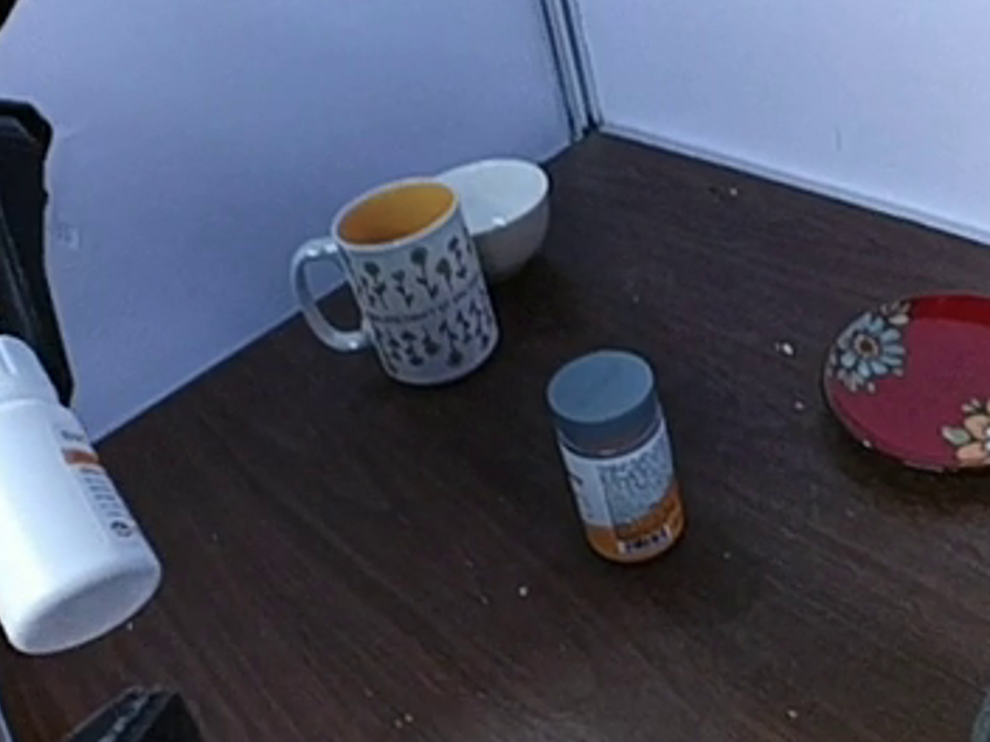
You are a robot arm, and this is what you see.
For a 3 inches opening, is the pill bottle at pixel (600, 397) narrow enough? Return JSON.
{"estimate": true}
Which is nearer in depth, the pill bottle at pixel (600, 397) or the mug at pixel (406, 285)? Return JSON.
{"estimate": "pill bottle"}
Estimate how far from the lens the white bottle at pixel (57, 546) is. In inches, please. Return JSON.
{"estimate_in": 5.6}
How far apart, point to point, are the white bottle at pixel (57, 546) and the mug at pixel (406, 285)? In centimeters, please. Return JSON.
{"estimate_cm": 46.2}
